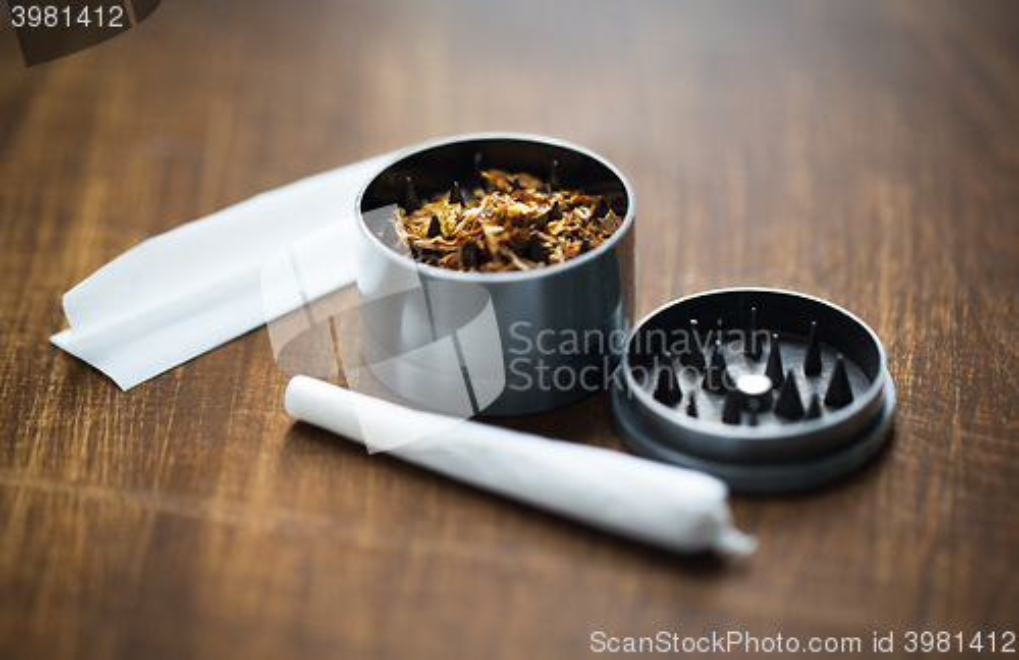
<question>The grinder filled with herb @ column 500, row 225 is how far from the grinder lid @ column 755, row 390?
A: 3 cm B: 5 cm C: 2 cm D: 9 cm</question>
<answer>B: 5 cm</answer>
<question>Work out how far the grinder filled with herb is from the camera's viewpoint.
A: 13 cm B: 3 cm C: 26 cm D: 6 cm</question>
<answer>C: 26 cm</answer>
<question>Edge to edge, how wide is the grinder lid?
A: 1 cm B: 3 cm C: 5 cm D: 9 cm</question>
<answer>C: 5 cm</answer>
